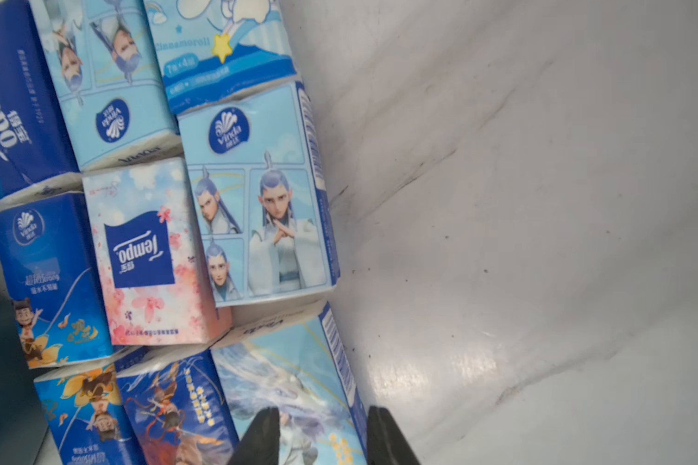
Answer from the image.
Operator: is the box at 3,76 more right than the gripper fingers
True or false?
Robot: false
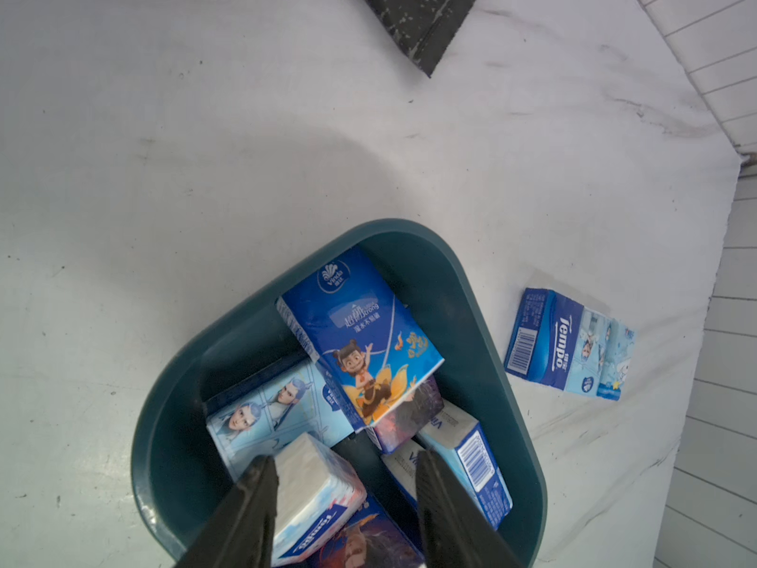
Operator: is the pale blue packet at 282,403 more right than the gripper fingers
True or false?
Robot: false
